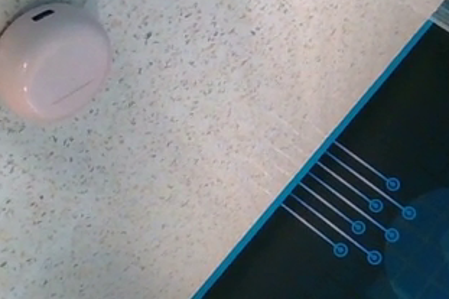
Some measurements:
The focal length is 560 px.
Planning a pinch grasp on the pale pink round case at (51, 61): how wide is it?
4.7 cm
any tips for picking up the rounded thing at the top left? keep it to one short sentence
Grip it gently by its sides, since the smooth rounded surface could slip.
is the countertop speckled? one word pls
Yes
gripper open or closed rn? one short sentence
Can't tell, no gripper fingers are visible in this photo.
